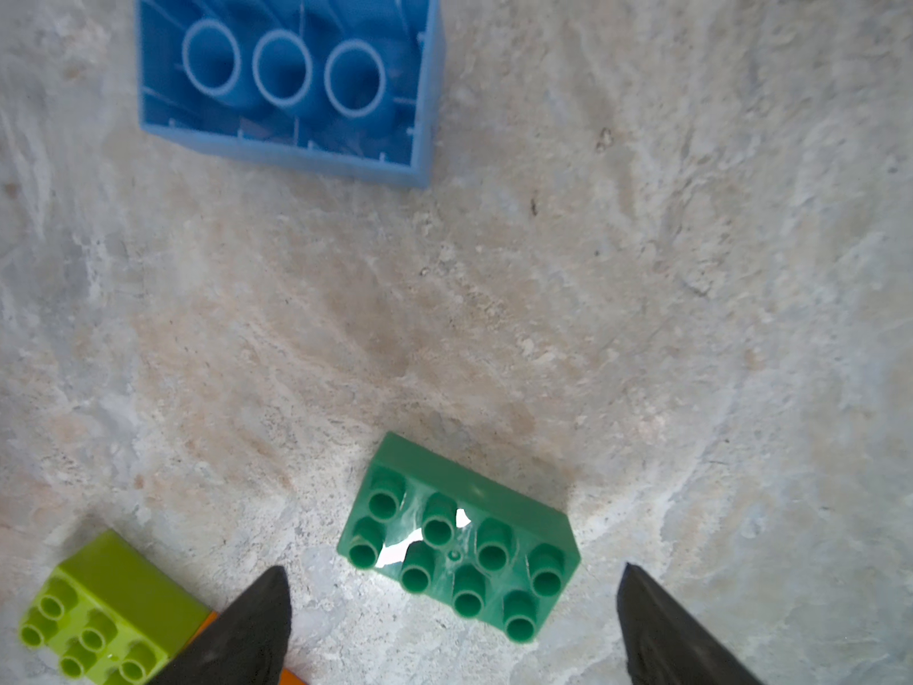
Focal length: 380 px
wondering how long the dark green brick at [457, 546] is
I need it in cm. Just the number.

6.1

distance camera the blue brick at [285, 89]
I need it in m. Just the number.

0.089

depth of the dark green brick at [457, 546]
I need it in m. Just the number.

0.108

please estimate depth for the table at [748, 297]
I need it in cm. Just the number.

10.5

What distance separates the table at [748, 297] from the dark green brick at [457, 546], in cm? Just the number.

10.3

